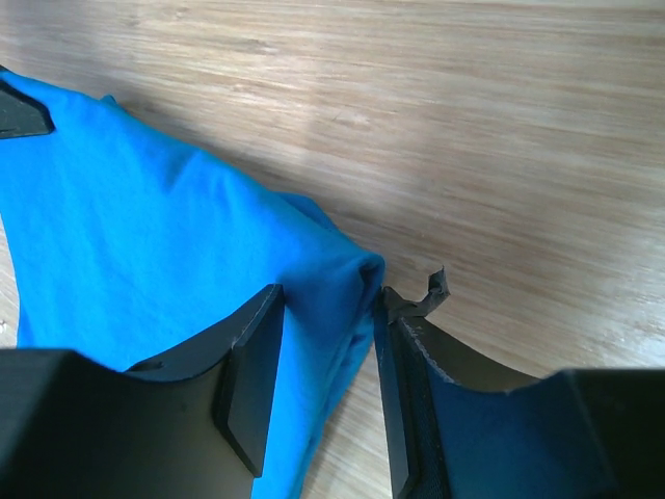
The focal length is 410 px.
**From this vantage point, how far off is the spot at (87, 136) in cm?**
About 19.4cm

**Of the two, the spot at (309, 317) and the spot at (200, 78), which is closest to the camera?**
The spot at (309, 317)

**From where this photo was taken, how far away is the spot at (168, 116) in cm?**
About 20.5cm

